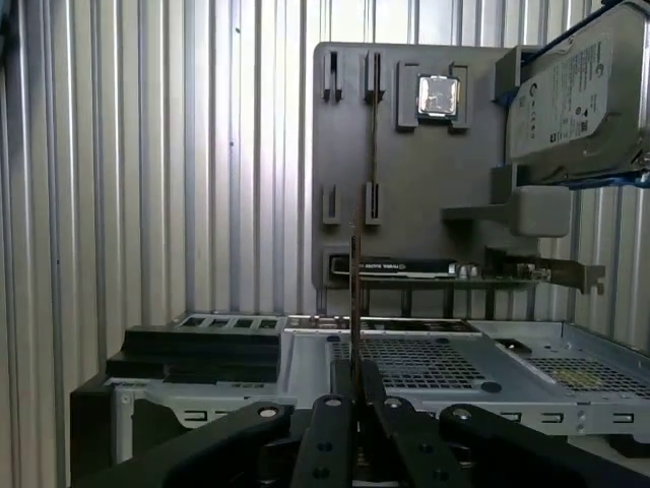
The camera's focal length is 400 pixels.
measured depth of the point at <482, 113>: 351 mm
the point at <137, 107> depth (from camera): 348 mm
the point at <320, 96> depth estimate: 347 mm
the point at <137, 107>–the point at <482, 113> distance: 303 mm
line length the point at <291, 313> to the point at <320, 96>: 194 mm
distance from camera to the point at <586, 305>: 375 mm
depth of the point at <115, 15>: 343 mm
